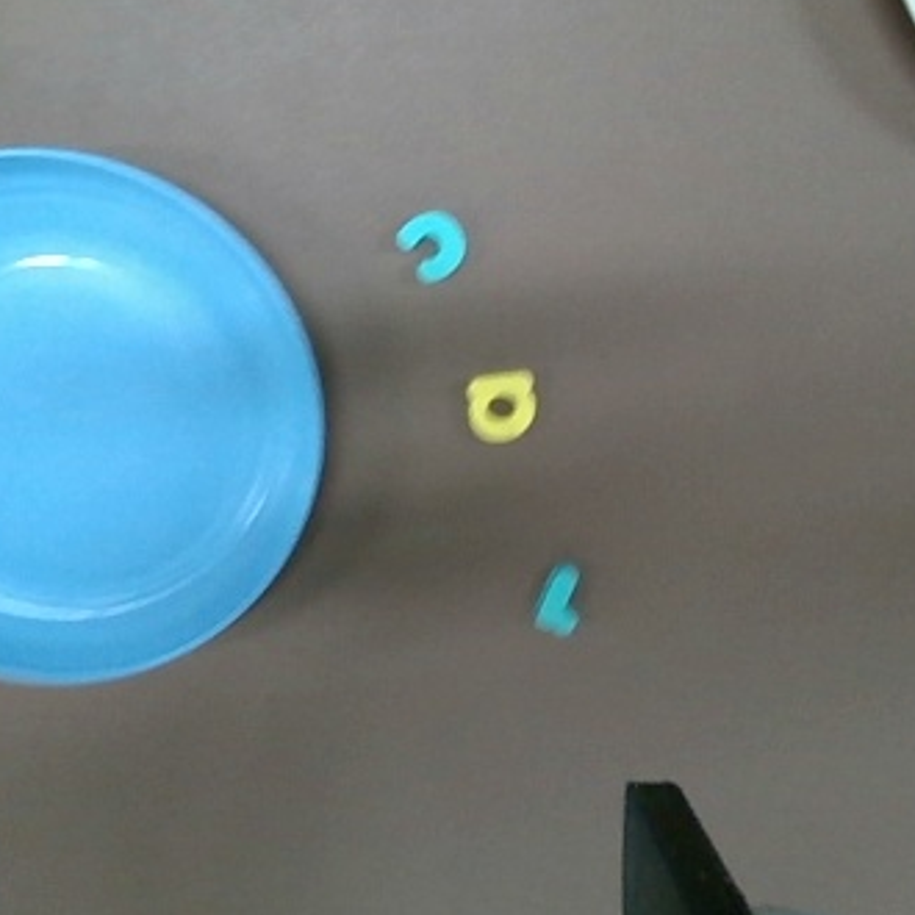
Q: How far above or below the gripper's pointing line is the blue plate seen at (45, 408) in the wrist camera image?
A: up 38 millimeters
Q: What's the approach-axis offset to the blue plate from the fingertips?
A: ~239 millimeters
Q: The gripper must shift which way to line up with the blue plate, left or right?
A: left
